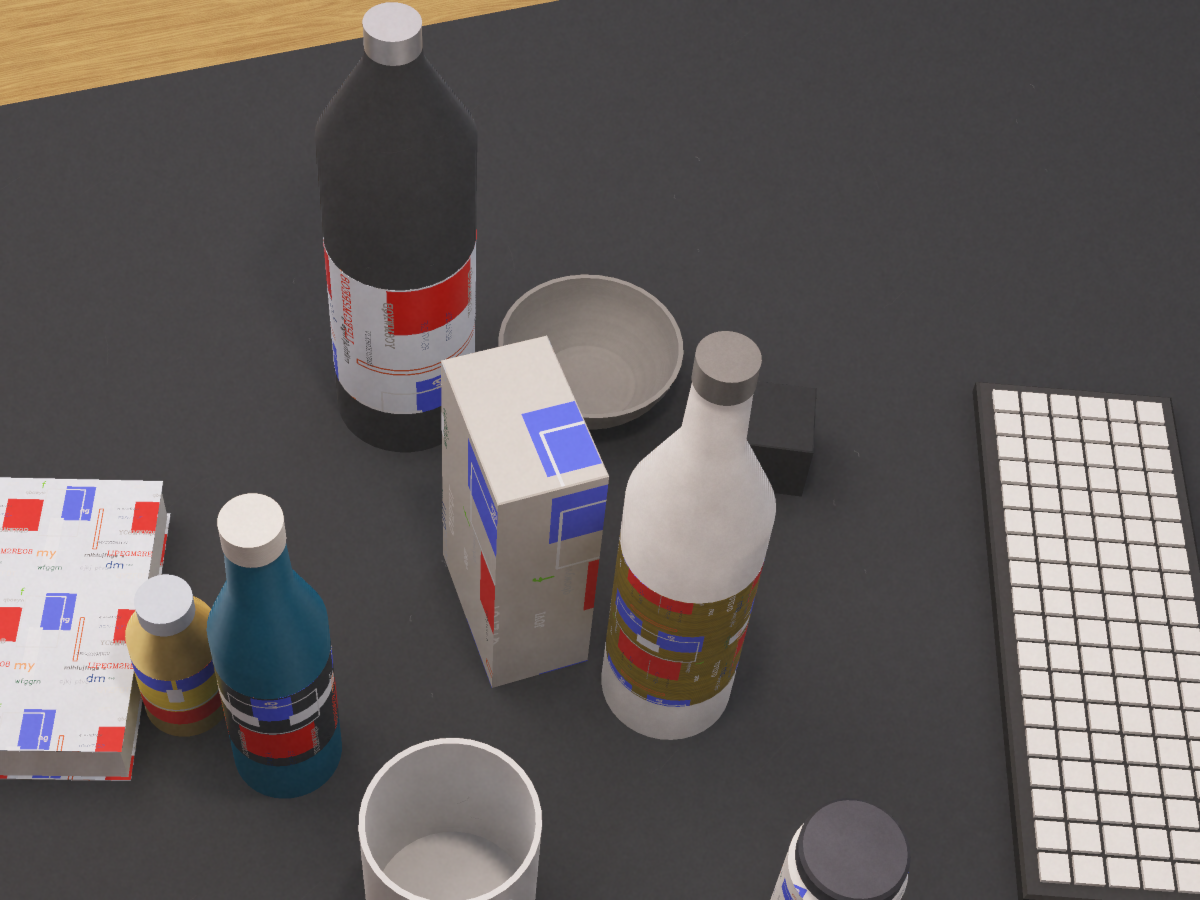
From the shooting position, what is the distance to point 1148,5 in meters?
1.447

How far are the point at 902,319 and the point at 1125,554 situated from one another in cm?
22.9

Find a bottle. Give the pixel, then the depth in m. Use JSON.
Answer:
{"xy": [690, 555], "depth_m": 0.881}

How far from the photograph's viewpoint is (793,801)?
3.330 feet

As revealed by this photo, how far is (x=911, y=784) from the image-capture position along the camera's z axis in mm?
1026

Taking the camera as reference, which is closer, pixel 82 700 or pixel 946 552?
pixel 82 700

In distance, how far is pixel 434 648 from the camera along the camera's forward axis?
41.66 inches

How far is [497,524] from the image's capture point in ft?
2.976

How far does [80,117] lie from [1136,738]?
0.834 meters

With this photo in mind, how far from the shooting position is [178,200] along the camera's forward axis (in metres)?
1.255

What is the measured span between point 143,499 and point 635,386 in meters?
0.321

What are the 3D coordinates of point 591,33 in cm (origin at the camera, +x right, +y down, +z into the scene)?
(-0.7, -31.9, 138.4)

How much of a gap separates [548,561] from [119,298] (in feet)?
1.358

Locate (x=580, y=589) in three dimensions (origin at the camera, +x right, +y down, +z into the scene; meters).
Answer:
(-0.011, 0.076, 0.989)

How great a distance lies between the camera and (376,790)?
0.891m

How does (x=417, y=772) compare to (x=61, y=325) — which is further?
(x=61, y=325)

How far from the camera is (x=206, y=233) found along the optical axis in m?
1.238

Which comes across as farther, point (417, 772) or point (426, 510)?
point (426, 510)
